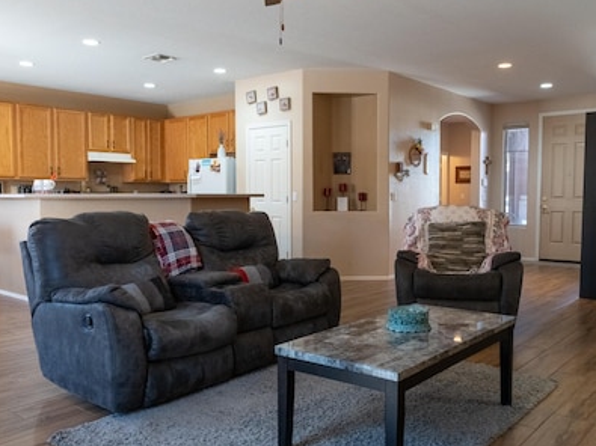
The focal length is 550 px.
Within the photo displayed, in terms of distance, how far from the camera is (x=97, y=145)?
8.69m

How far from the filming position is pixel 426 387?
3073 millimetres

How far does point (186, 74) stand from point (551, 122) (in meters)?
5.92

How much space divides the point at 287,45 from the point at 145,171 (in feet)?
14.5

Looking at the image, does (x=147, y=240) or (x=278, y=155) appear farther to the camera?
(x=278, y=155)

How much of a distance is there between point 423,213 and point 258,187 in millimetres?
3081

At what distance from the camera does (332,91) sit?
7024 mm

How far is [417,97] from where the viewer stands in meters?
7.61

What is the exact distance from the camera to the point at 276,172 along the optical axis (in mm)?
7329

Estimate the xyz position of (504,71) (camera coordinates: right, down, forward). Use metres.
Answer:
(2.61, -1.91, 6.96)

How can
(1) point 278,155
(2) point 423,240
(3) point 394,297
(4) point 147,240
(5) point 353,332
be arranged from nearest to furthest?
(5) point 353,332
(4) point 147,240
(2) point 423,240
(3) point 394,297
(1) point 278,155

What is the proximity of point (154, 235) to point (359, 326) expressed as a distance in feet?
5.53

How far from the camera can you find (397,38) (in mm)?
5511

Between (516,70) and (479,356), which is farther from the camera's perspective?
(516,70)

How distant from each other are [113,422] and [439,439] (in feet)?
5.00

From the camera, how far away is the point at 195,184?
27.1ft

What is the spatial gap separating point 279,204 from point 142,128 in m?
3.35

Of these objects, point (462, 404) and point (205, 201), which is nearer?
point (462, 404)

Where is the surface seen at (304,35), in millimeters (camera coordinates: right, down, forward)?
(61, -1838, 5440)

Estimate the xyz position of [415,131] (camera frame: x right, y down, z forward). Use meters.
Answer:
(1.62, -1.25, 7.59)

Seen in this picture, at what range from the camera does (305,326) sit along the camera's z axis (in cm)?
373

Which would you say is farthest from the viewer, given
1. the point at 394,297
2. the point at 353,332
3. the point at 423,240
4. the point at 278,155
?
the point at 278,155

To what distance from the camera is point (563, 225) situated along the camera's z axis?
8.96m
